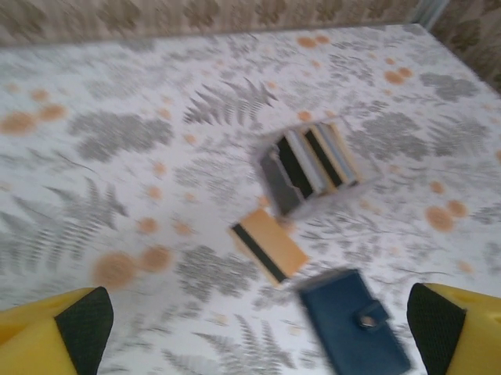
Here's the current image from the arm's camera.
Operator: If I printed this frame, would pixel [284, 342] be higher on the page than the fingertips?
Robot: No.
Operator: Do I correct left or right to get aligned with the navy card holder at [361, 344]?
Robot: Right.
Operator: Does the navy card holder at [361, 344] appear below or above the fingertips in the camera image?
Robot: Below.
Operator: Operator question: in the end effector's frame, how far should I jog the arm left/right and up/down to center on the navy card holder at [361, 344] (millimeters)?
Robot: 102 millimeters to the right, 190 millimeters down.
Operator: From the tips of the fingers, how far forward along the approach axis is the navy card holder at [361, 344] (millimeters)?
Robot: 127 millimeters.
